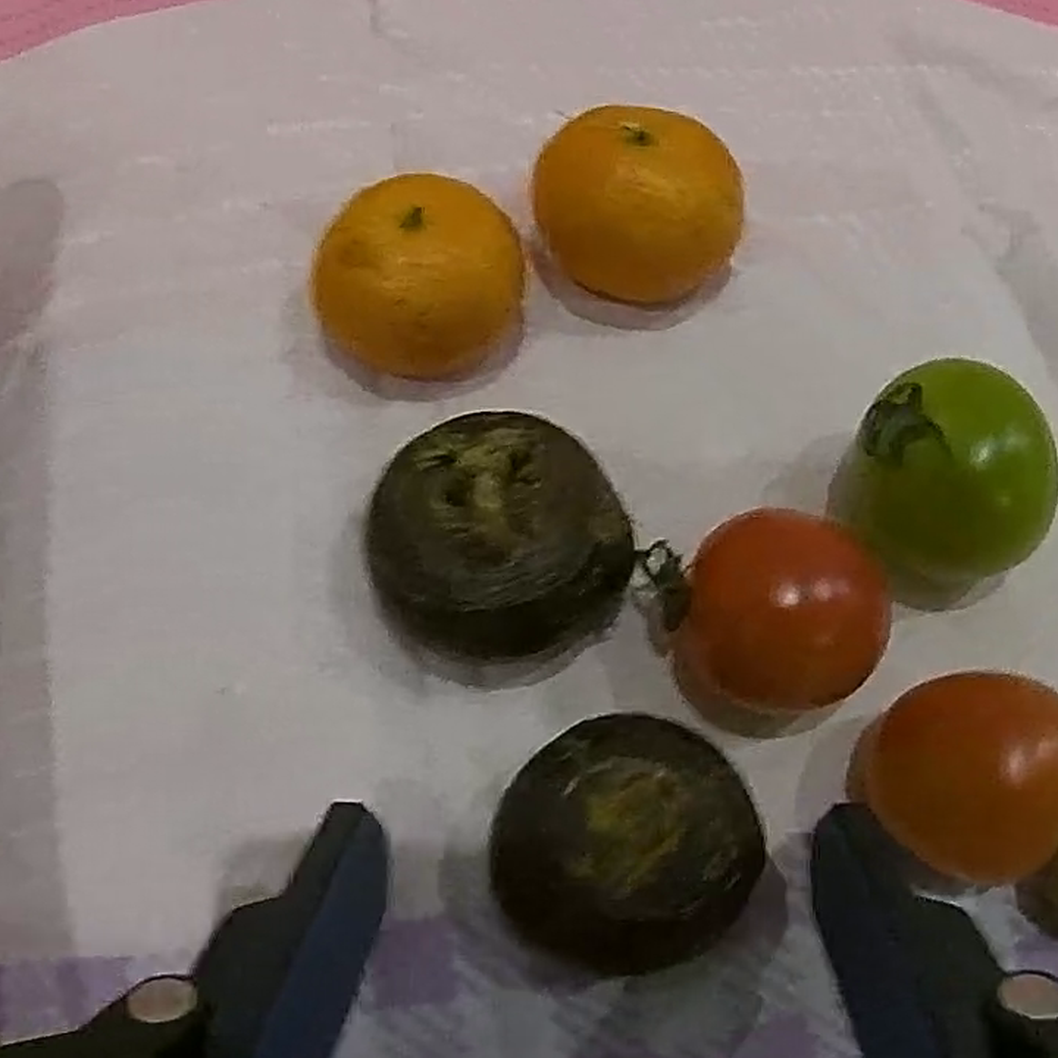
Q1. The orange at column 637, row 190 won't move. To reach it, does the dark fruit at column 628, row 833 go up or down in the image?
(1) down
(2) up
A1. 2

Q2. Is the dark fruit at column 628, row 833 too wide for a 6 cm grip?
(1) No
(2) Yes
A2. 1

